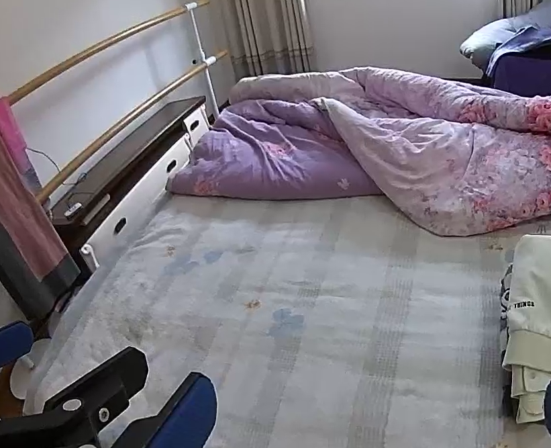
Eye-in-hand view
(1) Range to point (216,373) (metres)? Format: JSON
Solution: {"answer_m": 0.871}
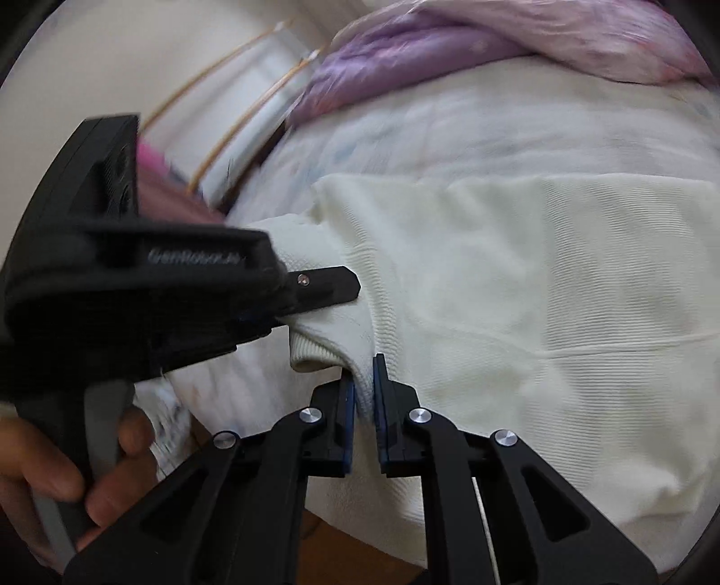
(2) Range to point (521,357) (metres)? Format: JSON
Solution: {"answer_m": 0.193}
